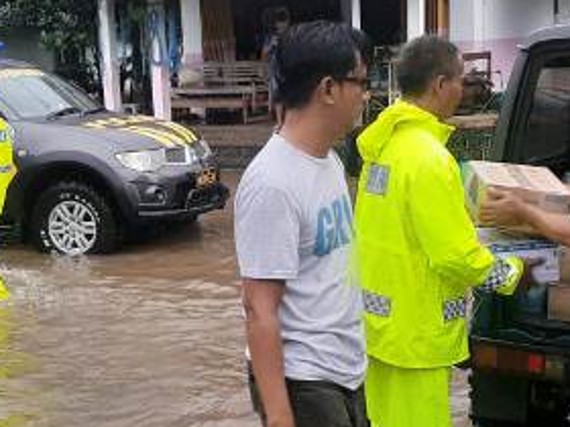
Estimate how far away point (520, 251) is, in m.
3.891
